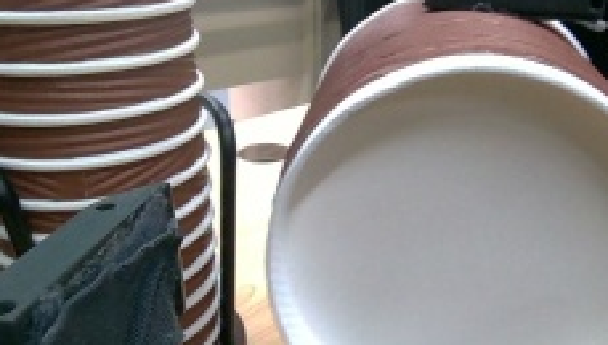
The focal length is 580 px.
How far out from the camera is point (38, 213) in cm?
20.9

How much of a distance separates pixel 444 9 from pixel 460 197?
0.06 meters

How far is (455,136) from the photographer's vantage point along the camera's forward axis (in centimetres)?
6.5

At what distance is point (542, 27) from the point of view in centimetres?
9.4

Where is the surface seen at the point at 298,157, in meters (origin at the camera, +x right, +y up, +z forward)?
(0.000, 0.002, 0.069)

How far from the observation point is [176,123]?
22.1cm

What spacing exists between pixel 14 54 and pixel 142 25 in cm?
3.8

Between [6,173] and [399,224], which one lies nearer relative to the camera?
[399,224]

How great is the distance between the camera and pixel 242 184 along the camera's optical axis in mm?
481

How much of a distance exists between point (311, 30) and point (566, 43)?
2031mm

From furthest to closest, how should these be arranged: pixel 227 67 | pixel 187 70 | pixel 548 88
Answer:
1. pixel 227 67
2. pixel 187 70
3. pixel 548 88

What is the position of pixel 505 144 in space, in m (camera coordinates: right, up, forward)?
(0.023, 0.003, 0.064)

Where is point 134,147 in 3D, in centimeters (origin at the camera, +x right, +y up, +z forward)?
(-5.7, 0.8, 21.0)

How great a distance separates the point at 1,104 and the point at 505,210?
7.04 inches

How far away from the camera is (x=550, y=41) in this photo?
8.2 cm

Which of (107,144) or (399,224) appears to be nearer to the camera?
(399,224)

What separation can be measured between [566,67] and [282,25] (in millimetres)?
1982

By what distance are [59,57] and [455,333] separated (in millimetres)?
163

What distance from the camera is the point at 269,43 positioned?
6.502 feet

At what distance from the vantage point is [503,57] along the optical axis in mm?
64

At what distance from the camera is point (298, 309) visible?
0.07m

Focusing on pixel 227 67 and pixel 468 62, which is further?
pixel 227 67

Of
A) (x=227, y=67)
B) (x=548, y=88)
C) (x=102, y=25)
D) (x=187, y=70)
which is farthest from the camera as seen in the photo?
(x=227, y=67)
